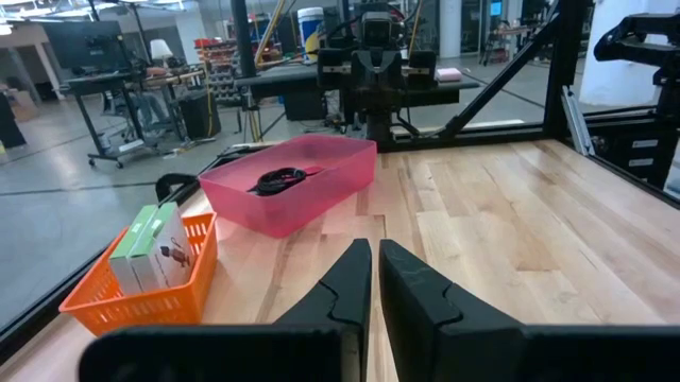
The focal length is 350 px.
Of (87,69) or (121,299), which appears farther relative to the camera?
(87,69)

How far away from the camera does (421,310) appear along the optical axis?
6.4 centimetres

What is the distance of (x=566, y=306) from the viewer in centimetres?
31.0

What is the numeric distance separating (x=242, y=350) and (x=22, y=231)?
3069mm

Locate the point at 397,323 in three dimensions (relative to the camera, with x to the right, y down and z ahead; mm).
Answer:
(13, 30, 80)

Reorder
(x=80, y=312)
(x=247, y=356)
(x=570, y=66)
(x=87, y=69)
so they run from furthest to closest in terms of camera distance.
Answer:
(x=87, y=69)
(x=570, y=66)
(x=80, y=312)
(x=247, y=356)

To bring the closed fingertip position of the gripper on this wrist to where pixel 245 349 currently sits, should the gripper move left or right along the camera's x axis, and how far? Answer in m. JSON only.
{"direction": "left", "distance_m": 0.020}

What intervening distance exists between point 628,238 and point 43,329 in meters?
0.653

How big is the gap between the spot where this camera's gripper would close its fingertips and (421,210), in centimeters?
39.1

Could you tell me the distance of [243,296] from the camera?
364 millimetres

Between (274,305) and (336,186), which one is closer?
(274,305)

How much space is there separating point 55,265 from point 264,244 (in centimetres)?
206.4

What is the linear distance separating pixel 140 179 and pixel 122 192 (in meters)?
0.203

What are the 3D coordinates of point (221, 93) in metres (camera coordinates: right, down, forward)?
(-1.304, -1.061, 3.668)

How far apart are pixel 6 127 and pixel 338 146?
15.594ft

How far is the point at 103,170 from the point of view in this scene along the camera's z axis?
3079 millimetres

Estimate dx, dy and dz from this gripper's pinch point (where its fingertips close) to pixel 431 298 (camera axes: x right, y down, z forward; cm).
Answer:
(0.7, 0.2, -4.2)

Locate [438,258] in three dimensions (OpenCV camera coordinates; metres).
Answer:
(0.108, 0.074, 0.391)

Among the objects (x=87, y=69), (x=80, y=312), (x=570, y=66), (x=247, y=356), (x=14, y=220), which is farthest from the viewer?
(x=87, y=69)

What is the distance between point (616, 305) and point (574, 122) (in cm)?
46.9

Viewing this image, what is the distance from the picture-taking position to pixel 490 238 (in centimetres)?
41.7

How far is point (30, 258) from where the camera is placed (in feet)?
6.426

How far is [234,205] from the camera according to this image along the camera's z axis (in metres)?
0.479

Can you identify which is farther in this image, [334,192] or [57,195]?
[57,195]

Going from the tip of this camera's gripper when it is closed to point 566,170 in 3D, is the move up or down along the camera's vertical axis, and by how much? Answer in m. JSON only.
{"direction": "up", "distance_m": 0.055}

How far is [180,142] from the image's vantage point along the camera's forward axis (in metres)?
3.480

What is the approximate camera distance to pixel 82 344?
332mm
